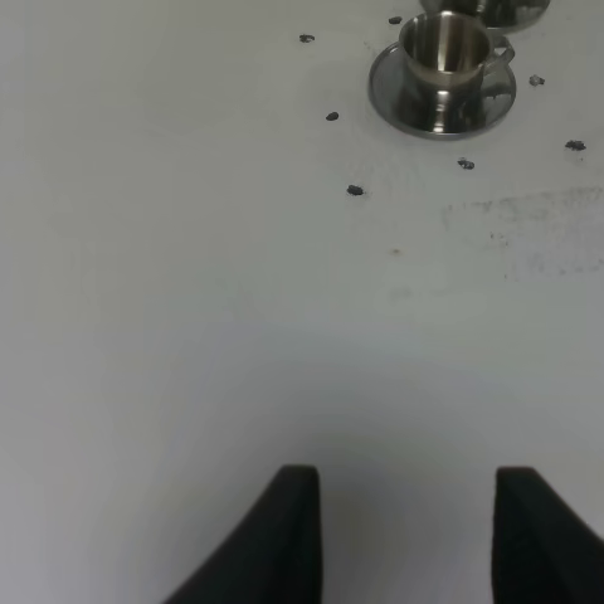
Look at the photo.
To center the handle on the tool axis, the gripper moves 7 cm right and 4 cm up.
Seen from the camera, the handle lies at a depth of 49 cm.
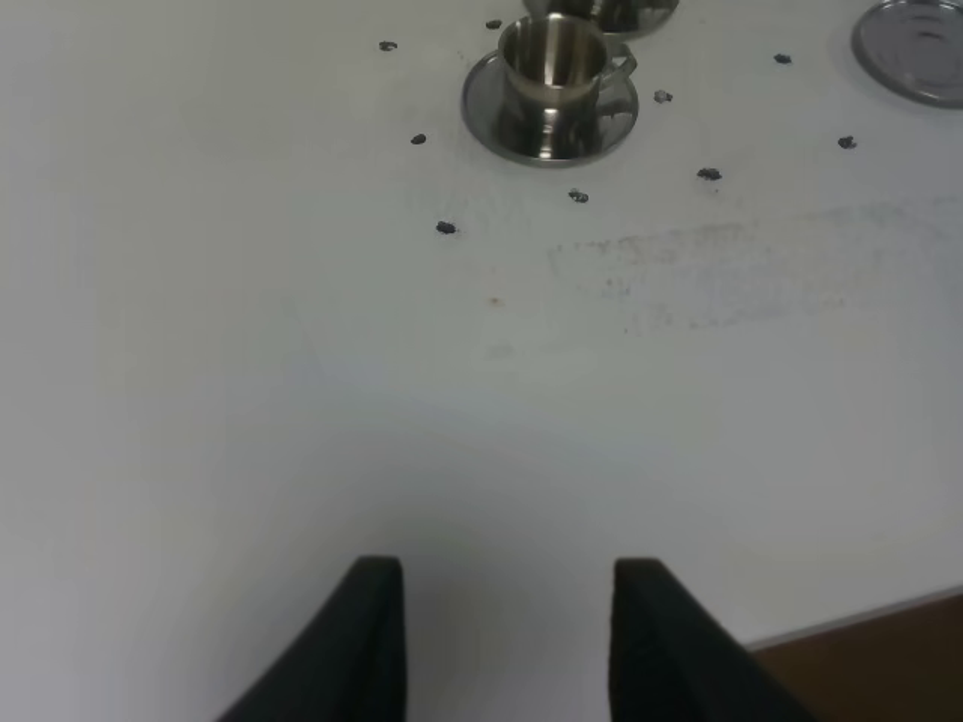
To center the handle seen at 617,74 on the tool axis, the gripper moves 7 cm right and 3 cm up.
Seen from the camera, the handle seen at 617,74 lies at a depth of 48 cm.
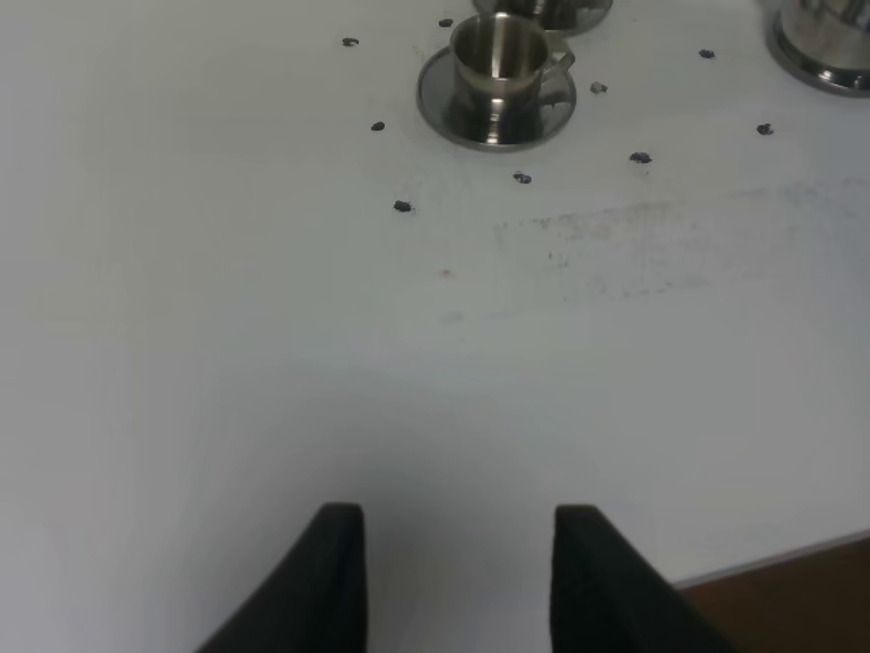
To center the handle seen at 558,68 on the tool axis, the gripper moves 7 cm right and 3 cm up.
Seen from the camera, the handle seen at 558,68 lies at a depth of 48 cm.
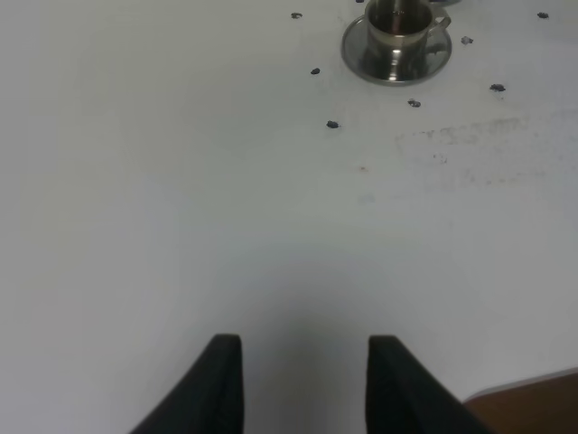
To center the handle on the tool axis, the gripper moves 13 cm right and 5 cm up.
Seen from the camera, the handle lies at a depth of 47 cm.
